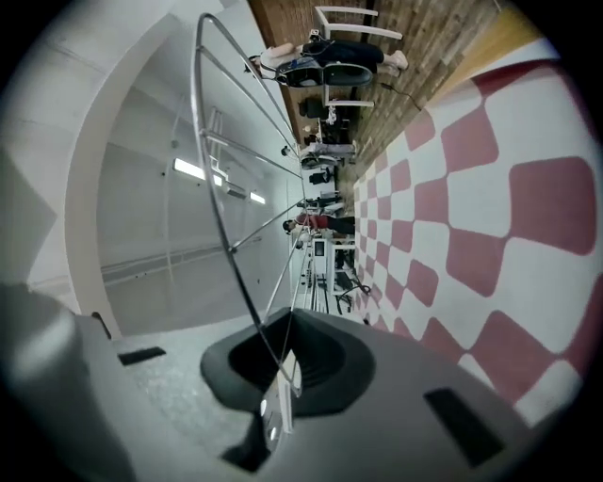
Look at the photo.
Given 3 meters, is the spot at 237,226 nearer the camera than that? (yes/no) no
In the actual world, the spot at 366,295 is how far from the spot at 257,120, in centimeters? 380.6 centimeters
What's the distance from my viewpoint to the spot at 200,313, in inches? 110.9 inches
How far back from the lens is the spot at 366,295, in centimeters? 47.1 centimeters
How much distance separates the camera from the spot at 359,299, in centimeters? 56.4 centimeters
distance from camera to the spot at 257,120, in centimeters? 258.4 centimeters
